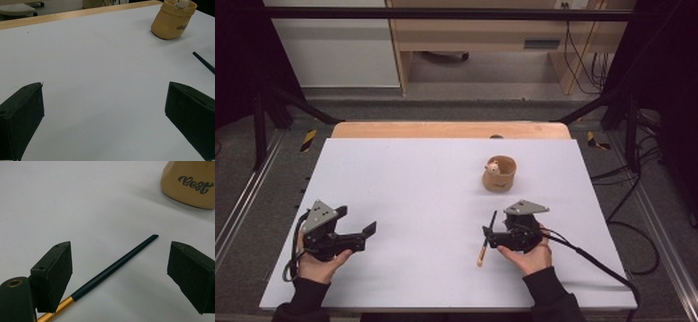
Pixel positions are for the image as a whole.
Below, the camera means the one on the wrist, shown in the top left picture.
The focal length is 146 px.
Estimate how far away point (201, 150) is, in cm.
7.0
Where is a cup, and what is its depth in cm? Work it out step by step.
Pixel: (172, 23)
Opposite edges: (159, 11), (186, 25)
Apparent span = √((186 - 159)² + (25 - 11)²) = 30 px
Physical span ≈ 7.3 cm
Distance = focal length × physical span / apparent span = 146 × 7.3 / 30 = 35.5 cm
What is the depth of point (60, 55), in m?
0.30
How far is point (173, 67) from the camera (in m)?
0.29
